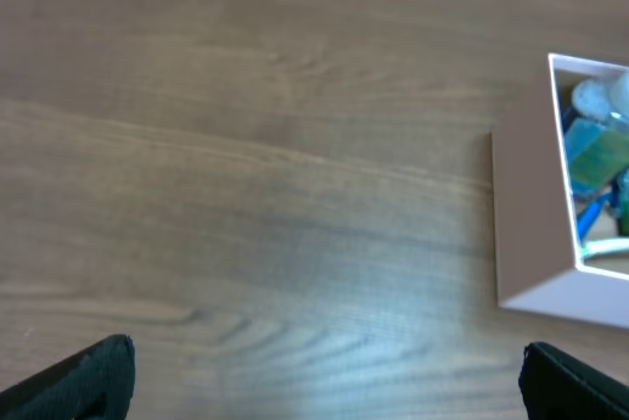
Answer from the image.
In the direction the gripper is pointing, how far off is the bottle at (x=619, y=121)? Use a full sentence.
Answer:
Moving straight along its axis, the tool tip reaches the level of the bottle at (x=619, y=121) after 219mm.
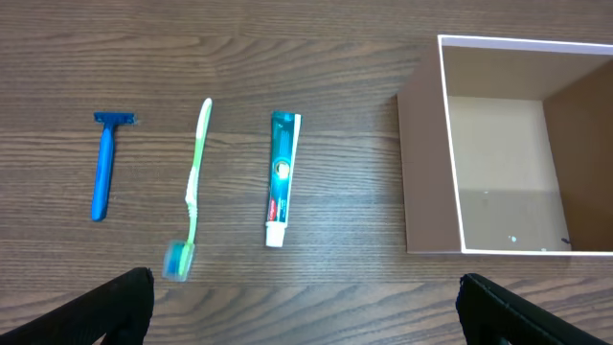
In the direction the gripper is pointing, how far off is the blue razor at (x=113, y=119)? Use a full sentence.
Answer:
Moving straight along its axis, the tool tip reaches the level of the blue razor at (x=113, y=119) after 243mm.
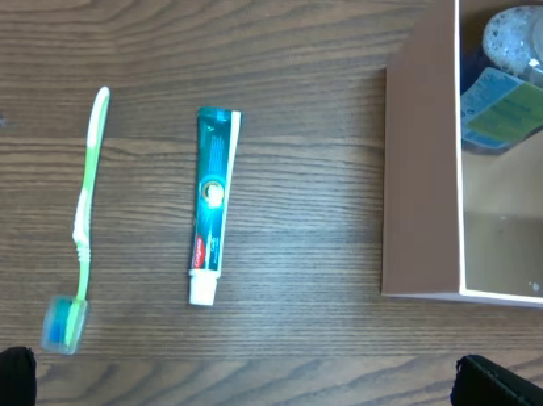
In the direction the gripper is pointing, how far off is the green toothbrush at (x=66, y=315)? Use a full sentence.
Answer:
Moving straight along its axis, the tool tip reaches the level of the green toothbrush at (x=66, y=315) after 150mm.
